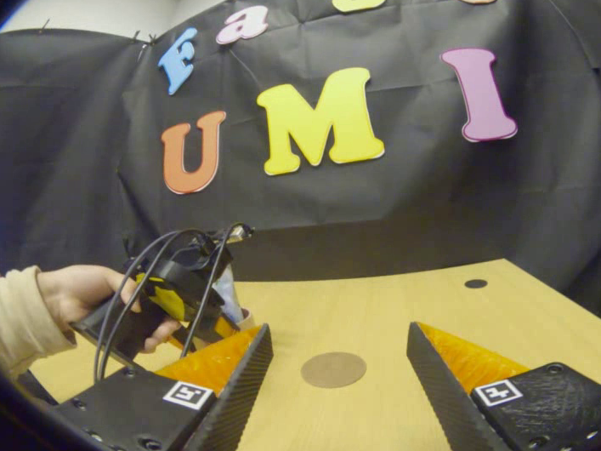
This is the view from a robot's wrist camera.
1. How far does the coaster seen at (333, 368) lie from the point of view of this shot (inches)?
13.8 inches
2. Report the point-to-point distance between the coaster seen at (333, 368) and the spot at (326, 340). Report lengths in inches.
3.4 inches
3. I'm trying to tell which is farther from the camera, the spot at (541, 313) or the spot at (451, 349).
the spot at (541, 313)
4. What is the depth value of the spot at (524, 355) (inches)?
9.4 inches
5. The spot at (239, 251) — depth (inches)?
33.0 inches
